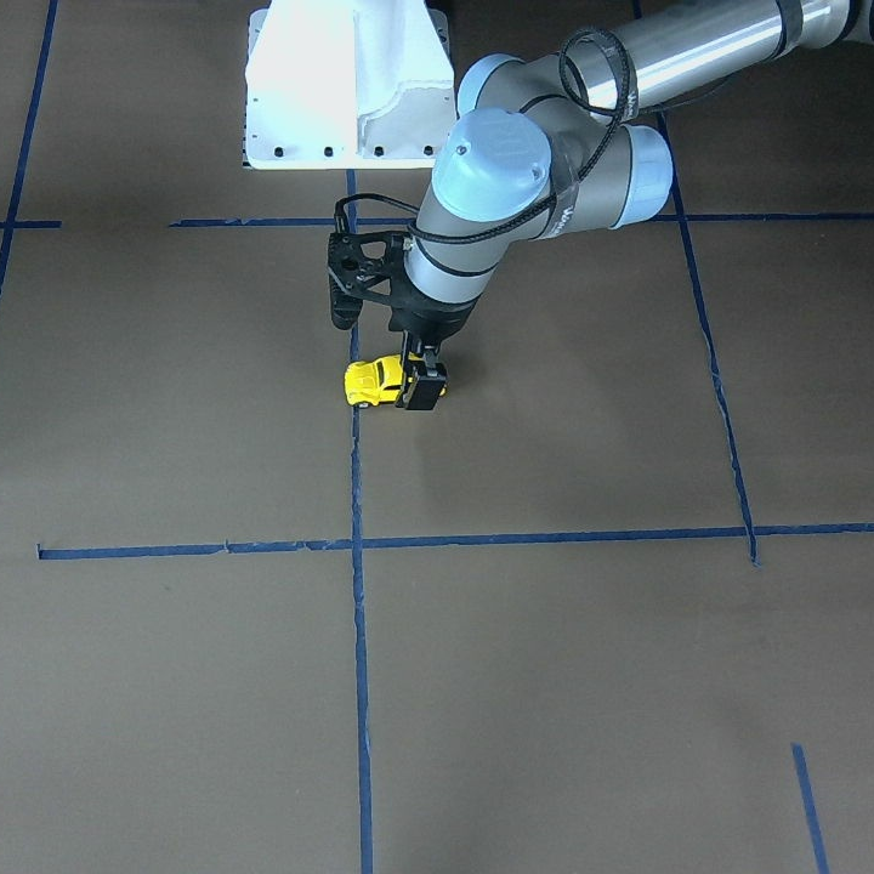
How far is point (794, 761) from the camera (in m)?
0.76
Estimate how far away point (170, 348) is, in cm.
91.8
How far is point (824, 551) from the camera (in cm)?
85.1
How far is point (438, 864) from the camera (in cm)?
72.1
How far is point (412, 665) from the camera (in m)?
0.79
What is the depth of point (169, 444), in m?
0.87
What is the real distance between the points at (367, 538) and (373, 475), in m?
0.07
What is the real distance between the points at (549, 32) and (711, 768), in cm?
93.3
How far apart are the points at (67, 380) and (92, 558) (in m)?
0.20
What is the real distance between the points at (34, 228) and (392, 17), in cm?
47.7
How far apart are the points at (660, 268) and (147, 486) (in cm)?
62.9
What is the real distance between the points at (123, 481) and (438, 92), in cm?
62.2
